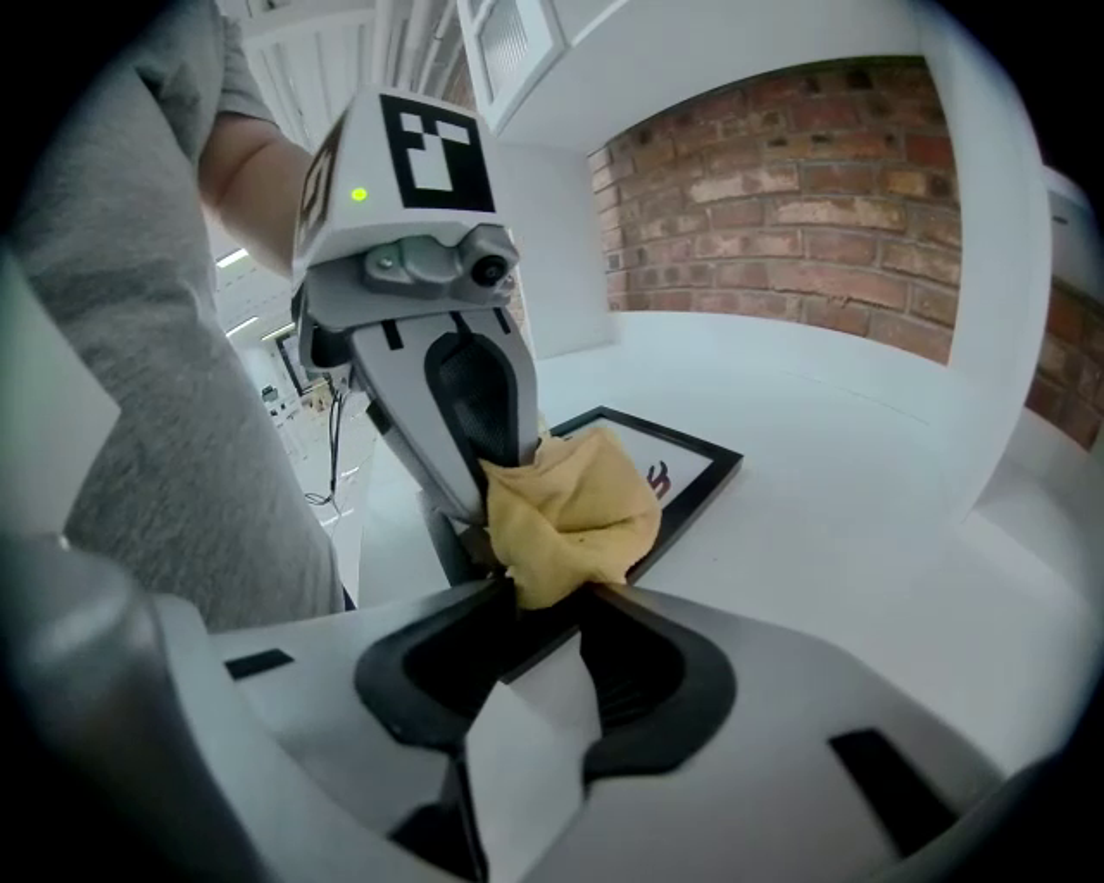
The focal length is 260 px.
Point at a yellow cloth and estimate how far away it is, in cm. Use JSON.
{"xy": [573, 519], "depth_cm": 11.7}
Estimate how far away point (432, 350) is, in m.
0.107
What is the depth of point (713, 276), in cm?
43.4
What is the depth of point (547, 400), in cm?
35.9
